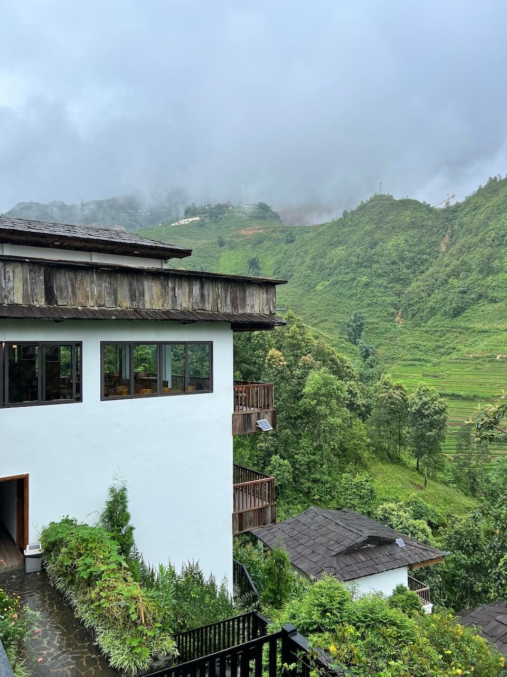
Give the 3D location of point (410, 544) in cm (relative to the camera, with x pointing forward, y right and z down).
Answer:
(1436, 492, 646)

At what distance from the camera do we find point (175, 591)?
7941 millimetres

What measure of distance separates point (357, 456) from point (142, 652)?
2806cm

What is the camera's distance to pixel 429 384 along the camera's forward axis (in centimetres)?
4259

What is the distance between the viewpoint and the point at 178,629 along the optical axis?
7.01 m

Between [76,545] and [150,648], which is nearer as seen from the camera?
[150,648]

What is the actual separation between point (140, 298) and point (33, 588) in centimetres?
476

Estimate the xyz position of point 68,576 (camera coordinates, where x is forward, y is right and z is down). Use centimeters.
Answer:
(641, -259, 333)

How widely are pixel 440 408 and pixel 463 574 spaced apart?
1251 centimetres

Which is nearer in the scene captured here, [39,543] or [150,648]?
[150,648]

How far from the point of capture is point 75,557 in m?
6.50

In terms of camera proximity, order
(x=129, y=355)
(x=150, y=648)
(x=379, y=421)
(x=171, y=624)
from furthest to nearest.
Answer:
(x=379, y=421), (x=129, y=355), (x=171, y=624), (x=150, y=648)

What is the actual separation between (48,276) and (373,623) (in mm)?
6697

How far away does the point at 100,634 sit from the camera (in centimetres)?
530

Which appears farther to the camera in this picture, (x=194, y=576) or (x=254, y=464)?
(x=254, y=464)

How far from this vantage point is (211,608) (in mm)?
7703

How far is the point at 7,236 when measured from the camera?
366 inches

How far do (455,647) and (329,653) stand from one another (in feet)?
11.3

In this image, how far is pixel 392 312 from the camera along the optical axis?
57125 mm

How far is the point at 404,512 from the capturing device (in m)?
21.9

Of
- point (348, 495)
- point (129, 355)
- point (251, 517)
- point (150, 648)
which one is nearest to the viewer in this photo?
point (150, 648)

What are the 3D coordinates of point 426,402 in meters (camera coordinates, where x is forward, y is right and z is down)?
(29.81, 11.28, 4.18)

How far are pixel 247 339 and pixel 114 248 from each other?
62.1ft
